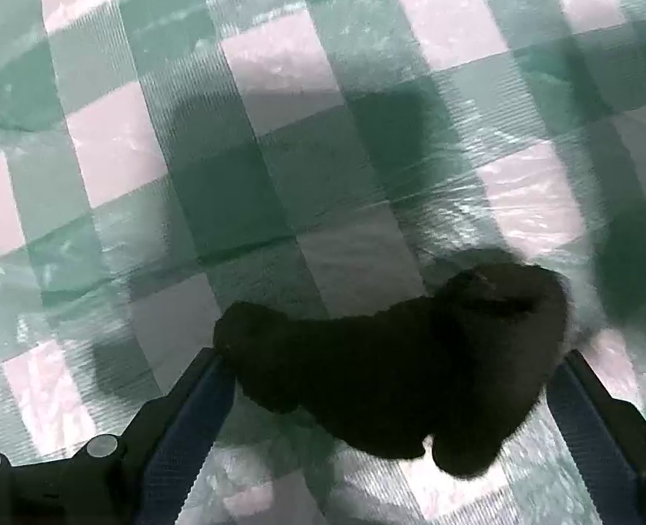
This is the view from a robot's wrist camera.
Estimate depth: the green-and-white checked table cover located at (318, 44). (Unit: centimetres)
13.0
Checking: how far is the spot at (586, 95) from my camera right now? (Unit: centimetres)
13.0
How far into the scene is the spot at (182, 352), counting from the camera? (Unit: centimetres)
13.3
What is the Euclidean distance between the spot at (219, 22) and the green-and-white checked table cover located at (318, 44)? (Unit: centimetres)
3.4
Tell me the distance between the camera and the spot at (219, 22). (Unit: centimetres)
12.9
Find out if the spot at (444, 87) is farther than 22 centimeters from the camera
no
